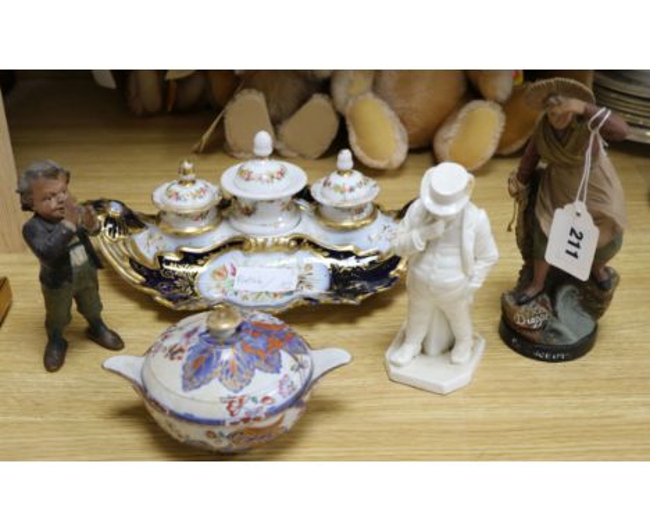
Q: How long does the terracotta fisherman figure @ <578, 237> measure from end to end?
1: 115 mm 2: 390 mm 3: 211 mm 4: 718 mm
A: 3
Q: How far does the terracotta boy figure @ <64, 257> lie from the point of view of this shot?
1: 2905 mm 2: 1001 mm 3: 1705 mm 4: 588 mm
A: 2
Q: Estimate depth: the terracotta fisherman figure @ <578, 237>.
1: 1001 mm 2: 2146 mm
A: 1
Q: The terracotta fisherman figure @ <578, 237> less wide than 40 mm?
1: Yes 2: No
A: 2
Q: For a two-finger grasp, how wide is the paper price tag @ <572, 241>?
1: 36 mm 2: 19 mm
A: 1
